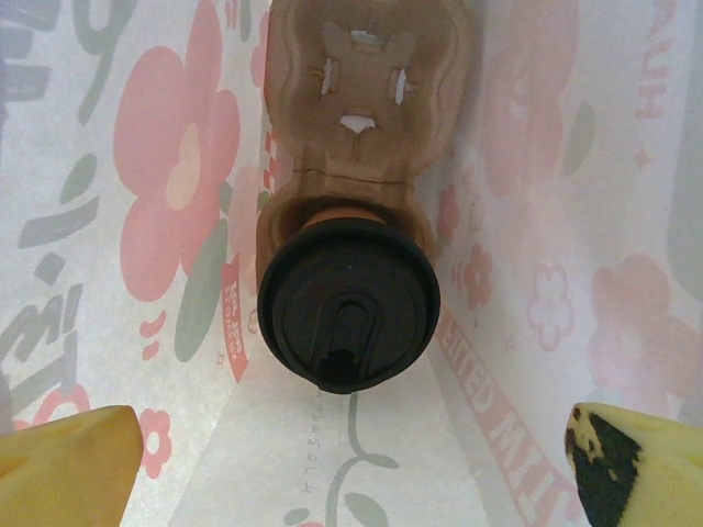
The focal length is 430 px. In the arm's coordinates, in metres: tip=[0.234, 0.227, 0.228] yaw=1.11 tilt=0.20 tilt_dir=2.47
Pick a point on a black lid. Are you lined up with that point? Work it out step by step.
Black lid: at (349, 290)
Where the gripper would land: (341, 283)
Error right in the picture ≈ 0.003 m
Error up in the picture ≈ -0.004 m
Picture right, in the arm's axes = (cos(yaw), sin(yaw)) = (cos(1.11), sin(1.11)) = (0.445, 0.896)
Picture up, in the arm's axes = (-sin(yaw), cos(yaw)) = (-0.896, 0.445)
Move = error right * picture right + error up * picture up = 0.003 * (0.445, 0.896) + (-0.004) * (-0.896, 0.445) = (0.005, 0.001) m
Goal = tip + move = (0.234, 0.227) + (0.005, 0.001) = (0.239, 0.228) m
Distance to move = sqrt(0.005^2 + 0.001^2) = 0.005 m
Lined up (within 0.02 m)? 0.005 < 0.02, so yes
